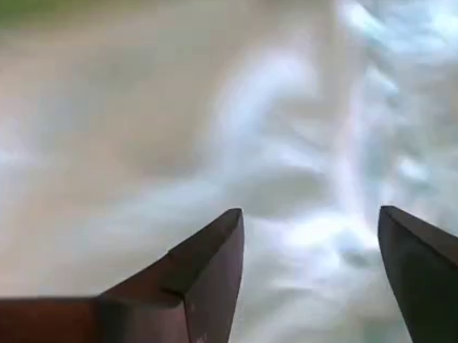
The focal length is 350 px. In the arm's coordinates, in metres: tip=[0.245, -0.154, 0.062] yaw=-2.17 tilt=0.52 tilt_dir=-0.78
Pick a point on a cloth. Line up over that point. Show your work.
Cloth: pixel (299, 138)
Going straight down, the gripper lands at: (284, 228)
Offset right in the image ≈ 0.008 m
Offset up in the image ≈ 0.047 m
Image right, in the arm's axes = (cos(yaw), sin(yaw)) = (cos(-2.17), sin(-2.17)) = (-0.564, -0.826)
Image up, in the arm's axes = (-sin(yaw), cos(yaw)) = (0.826, -0.564)
Move = offset right · image right + offset up · image up = 0.008 · (-0.564, -0.826) + 0.047 · (0.826, -0.564) = (0.034, -0.033) m
Goal = tip + move = (0.245, -0.154) + (0.034, -0.033) = (0.279, -0.187) m
Length of the move = √(0.034² + (-0.033)²) = 0.047 m
Lined up before the move (within 0.02 m)? 0.047 ≥ 0.02, so no
